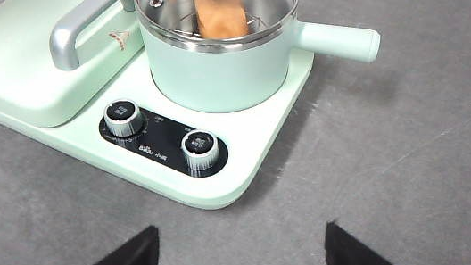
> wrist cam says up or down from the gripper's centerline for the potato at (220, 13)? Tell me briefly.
That's a move up.
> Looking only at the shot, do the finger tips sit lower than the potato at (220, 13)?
Yep.
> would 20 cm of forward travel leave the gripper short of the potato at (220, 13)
yep
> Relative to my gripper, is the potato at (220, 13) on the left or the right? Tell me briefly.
It's left for the potato at (220, 13).
